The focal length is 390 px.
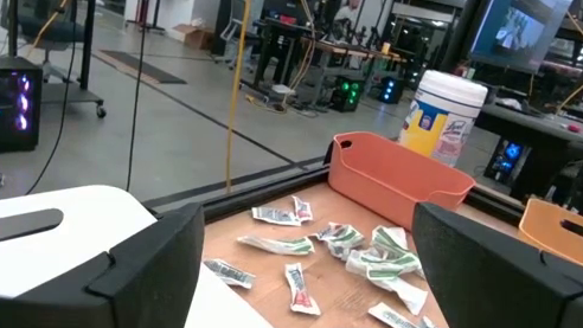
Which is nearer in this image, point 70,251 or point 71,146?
point 70,251

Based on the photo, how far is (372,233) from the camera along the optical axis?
19.86 inches

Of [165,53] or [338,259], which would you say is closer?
[338,259]

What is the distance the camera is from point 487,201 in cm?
70.7

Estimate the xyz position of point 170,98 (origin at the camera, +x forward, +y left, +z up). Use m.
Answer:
(3.397, 1.102, 0.590)

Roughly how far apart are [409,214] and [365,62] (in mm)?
4568

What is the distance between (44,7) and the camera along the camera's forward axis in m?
2.230

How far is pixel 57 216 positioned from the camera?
25.9 centimetres

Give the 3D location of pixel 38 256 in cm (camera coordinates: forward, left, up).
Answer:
(23.1, 15.7, -5.8)

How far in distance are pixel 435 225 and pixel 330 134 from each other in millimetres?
3654

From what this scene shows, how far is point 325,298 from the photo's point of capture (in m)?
0.360

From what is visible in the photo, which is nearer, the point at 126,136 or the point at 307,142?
the point at 126,136

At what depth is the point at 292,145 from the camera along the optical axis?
3161mm

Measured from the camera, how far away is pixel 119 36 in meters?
4.965

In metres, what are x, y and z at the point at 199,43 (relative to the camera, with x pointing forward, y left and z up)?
(5.327, 1.310, 1.720)

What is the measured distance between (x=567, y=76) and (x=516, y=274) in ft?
8.511

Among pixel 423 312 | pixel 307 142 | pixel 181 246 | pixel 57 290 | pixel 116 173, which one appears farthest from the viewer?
pixel 307 142

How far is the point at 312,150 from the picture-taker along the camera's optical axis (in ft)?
10.374

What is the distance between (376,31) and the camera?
469.1 centimetres

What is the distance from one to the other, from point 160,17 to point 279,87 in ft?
7.890

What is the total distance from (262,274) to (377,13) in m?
5.143

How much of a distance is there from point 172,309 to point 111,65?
4.319m

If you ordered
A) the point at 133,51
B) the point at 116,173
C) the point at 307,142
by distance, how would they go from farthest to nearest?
the point at 133,51, the point at 307,142, the point at 116,173
